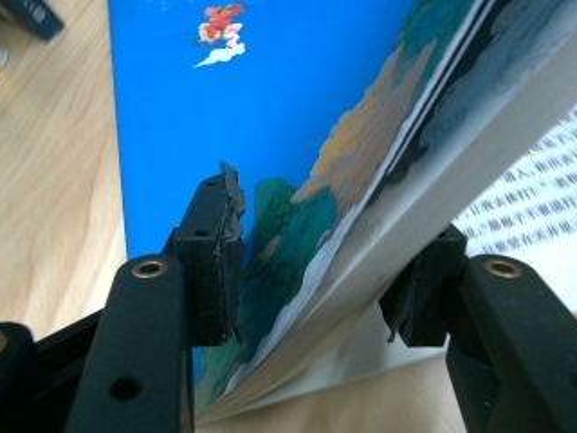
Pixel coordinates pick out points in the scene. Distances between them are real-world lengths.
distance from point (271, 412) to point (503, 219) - 4.0 in
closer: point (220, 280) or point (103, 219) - point (220, 280)
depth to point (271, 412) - 4.7 in
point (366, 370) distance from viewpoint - 4.8 in
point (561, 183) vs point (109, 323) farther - point (561, 183)
